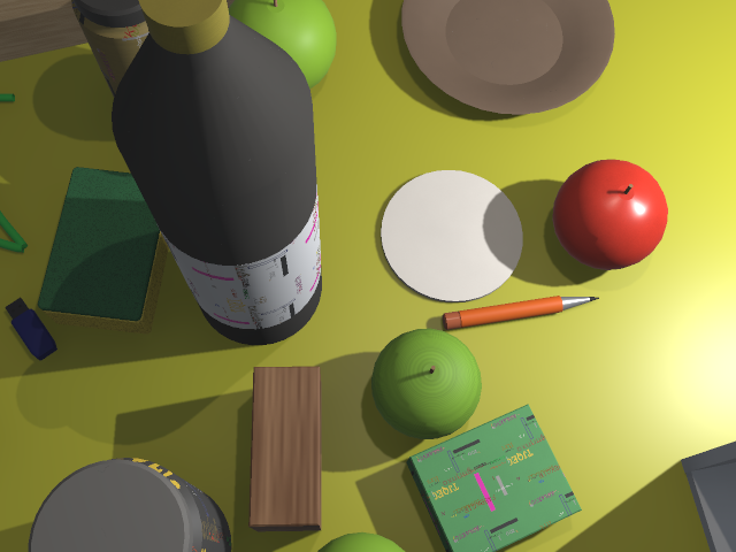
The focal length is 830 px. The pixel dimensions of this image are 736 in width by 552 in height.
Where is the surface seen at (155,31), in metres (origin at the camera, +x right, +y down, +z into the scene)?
(-0.075, -0.086, 0.292)

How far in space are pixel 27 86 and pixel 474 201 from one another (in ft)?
1.151

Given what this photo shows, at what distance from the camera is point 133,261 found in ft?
1.787

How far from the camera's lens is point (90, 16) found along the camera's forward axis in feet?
1.603

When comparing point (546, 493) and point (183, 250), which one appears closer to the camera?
point (183, 250)

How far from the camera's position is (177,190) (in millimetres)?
346

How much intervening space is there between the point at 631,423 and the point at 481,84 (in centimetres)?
27.5

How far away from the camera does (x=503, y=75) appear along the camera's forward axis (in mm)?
643

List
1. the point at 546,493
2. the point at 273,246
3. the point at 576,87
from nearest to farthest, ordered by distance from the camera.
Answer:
the point at 273,246
the point at 546,493
the point at 576,87

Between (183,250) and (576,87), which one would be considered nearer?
(183,250)

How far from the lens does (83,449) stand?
1.768 feet

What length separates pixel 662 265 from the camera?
59.8cm

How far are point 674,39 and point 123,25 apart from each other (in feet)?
1.413

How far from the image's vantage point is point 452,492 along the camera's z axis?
1.673ft

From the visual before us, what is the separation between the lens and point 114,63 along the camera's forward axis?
525 millimetres

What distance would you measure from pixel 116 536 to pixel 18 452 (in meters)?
0.188

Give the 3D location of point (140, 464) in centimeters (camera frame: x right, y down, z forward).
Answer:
(-10.9, 9.0, 39.7)

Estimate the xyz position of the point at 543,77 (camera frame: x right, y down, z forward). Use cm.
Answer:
(13.6, -15.4, 64.2)

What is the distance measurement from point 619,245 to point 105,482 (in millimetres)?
346

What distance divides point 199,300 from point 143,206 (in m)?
0.090

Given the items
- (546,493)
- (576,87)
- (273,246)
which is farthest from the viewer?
(576,87)

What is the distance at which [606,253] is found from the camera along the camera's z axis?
0.546 metres
